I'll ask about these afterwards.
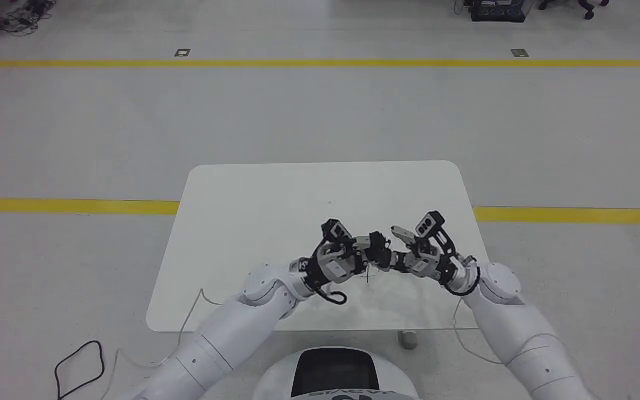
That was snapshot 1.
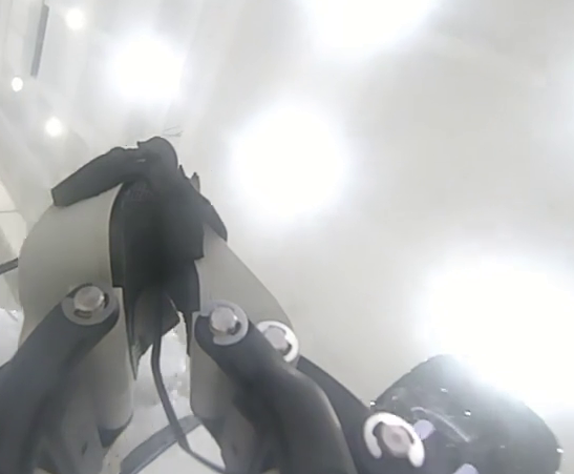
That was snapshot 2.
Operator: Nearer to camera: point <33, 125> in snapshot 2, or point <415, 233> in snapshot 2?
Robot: Point <415, 233> in snapshot 2.
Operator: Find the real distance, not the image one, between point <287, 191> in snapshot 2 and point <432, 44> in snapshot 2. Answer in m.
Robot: 1.52 metres.
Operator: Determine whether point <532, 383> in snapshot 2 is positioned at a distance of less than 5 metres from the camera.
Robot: Yes.
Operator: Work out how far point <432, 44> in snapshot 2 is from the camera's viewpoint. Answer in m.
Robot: 3.68 metres.
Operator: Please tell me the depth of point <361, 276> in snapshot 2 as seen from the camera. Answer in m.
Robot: 4.08 metres.
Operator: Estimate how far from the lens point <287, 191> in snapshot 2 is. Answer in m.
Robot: 4.15 metres.
